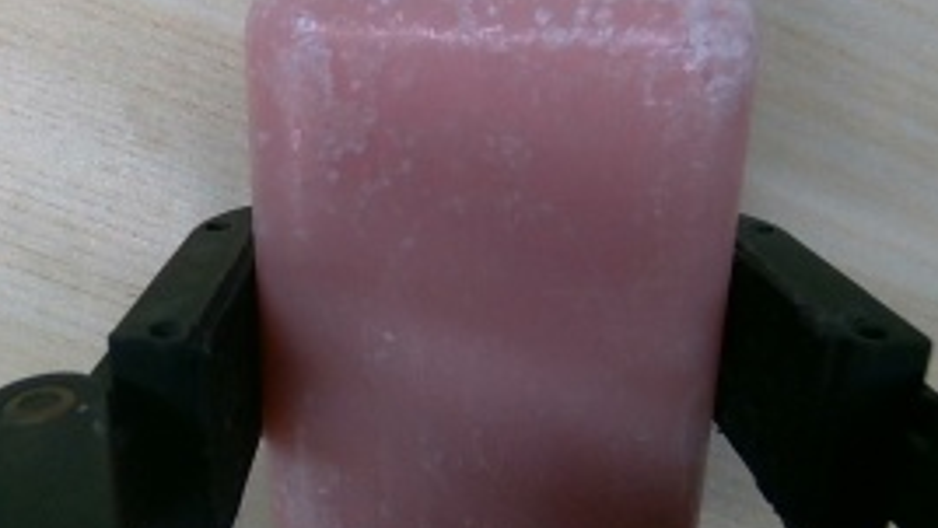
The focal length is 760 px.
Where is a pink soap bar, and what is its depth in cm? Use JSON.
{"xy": [502, 110], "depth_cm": 7.2}
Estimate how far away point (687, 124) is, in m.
0.071
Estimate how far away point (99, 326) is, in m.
0.119
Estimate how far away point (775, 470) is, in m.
0.079
